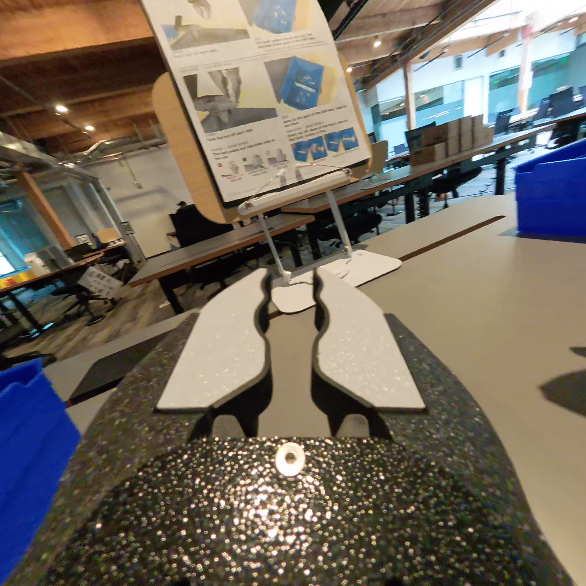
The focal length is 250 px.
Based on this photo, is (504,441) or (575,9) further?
(575,9)

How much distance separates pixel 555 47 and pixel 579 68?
2.242ft

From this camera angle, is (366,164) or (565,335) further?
(366,164)

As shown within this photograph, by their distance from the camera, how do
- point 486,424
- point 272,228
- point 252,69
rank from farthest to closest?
point 272,228, point 252,69, point 486,424

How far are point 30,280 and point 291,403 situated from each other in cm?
444.8

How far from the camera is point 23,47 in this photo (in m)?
2.828

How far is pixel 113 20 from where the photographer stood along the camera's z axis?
9.846ft

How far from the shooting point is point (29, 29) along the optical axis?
2801 mm

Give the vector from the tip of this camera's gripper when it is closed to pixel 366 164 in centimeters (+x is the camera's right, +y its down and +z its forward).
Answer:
(13.9, -23.4, 32.0)

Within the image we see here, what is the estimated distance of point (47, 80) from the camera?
3.676 metres

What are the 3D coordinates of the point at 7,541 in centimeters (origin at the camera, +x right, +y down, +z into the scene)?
(-17.6, 15.3, 15.2)

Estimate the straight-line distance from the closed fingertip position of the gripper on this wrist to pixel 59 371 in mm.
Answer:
505

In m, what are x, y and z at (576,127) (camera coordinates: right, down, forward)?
(3.337, -1.953, 2.895)

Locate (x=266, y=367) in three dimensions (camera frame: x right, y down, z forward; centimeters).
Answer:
(-0.8, 2.2, 7.4)

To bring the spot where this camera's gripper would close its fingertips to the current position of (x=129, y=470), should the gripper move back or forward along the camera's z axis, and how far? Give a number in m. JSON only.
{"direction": "back", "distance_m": 0.093}

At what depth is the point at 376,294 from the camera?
0.352m

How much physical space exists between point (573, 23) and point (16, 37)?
9119 millimetres

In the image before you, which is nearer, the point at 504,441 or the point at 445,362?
the point at 504,441

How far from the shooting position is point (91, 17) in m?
2.934

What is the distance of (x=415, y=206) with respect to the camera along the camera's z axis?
125.63 inches

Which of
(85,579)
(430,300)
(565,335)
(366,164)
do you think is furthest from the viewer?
(366,164)

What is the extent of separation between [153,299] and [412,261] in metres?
3.921

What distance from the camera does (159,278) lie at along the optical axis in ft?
4.987

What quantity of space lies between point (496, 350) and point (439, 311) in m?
0.074

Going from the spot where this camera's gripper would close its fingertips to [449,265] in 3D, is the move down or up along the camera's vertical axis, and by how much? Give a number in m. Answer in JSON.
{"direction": "up", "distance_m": 0.032}

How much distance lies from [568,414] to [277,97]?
20.35 inches

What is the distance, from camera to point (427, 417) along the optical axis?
62 mm
